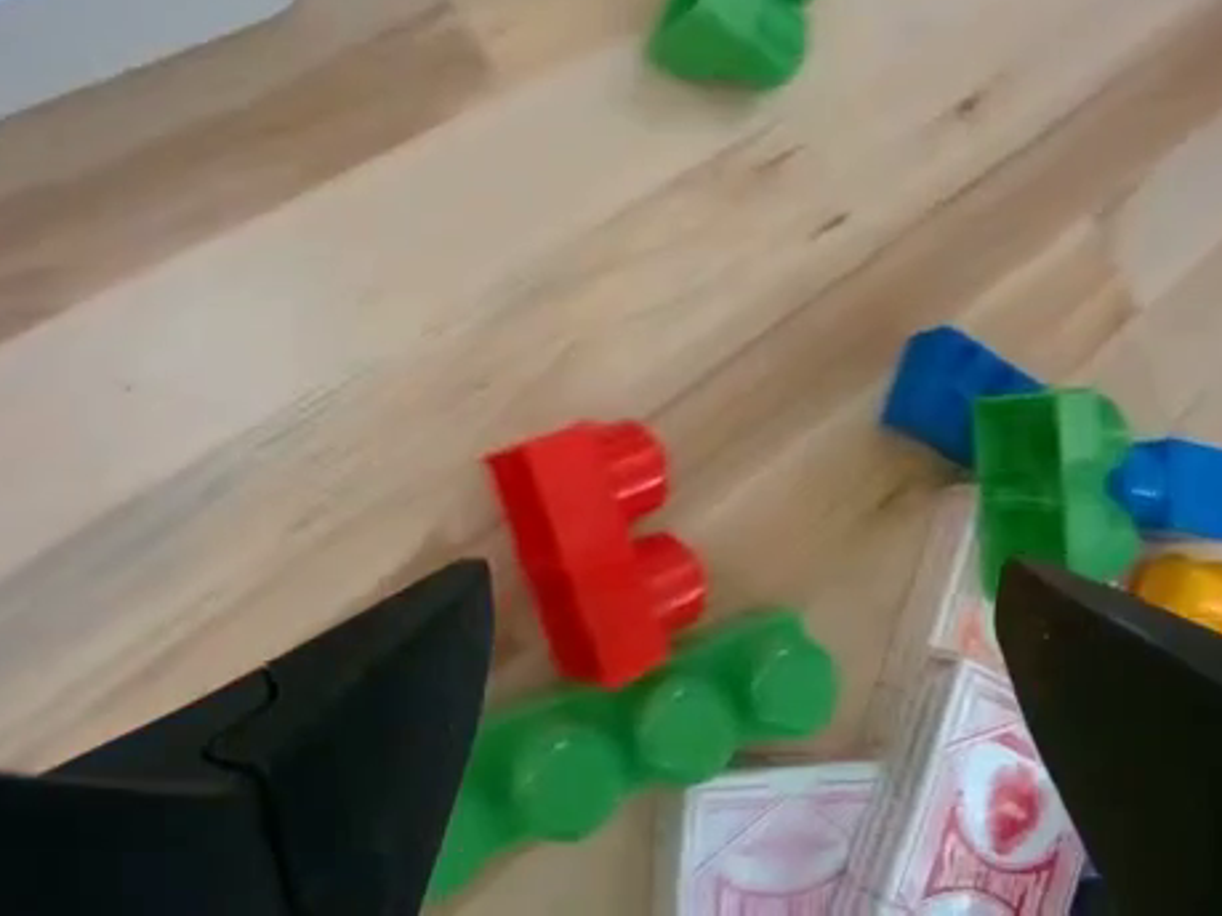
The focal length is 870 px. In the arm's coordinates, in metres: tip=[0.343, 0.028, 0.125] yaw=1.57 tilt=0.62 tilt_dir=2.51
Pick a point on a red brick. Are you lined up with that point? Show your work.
Red brick: pixel (597, 544)
Spot straight below the gripper: (551, 583)
Gap right in the picture ≈ 0.010 m
Gap up in the picture ≈ 0.009 m
Picture right, in the arm's axes = (cos(yaw), sin(yaw)) = (cos(1.57), sin(1.57)) = (0.001, 1.000)
Picture up, in the arm's axes = (-sin(yaw), cos(yaw)) = (-1.000, 0.001)
Move = gap right × picture right + gap up × picture up = 0.010 × (0.001, 1.000) + 0.009 × (-1.000, 0.001) = (-0.009, 0.010) m
Target = tip + move = (0.343, 0.028) + (-0.009, 0.010) = (0.334, 0.038) m
Distance to move = √((-0.009)² + 0.010²) = 0.013 m
Lined up (within 0.02 m)? 0.013 < 0.02, so yes
